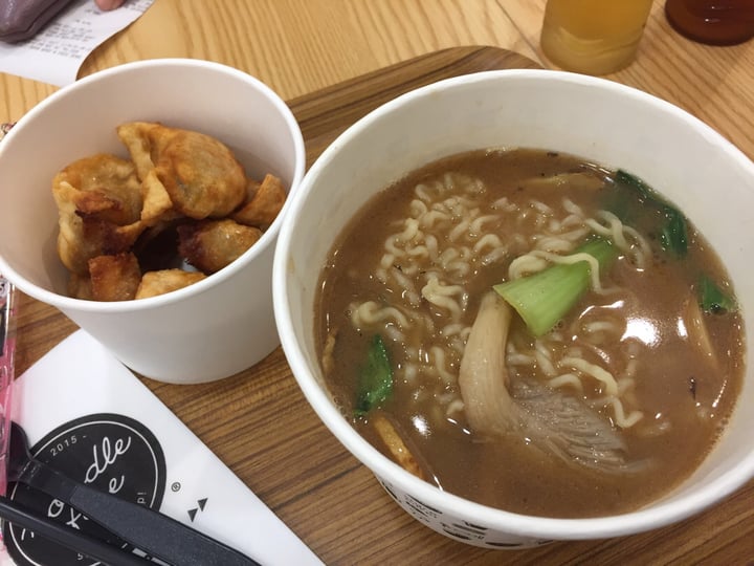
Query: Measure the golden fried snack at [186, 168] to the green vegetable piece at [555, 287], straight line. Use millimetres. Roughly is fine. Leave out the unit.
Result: 143
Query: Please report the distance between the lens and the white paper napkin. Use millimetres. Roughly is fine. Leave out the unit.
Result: 325
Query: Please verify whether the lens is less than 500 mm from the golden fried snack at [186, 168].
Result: Yep
